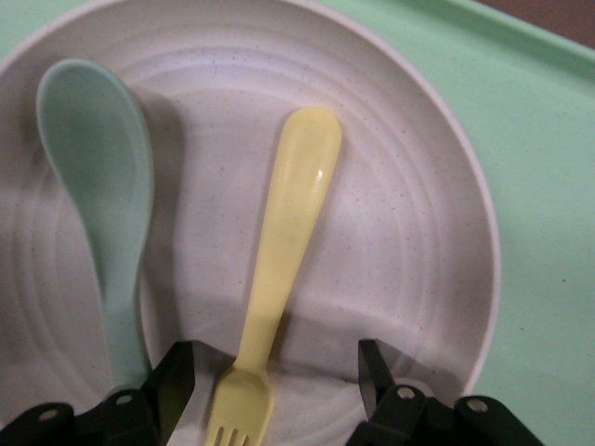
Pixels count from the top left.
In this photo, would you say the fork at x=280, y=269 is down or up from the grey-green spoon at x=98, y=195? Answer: down
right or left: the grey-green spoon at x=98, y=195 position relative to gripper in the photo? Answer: left
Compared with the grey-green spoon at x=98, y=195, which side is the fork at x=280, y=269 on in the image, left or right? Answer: right
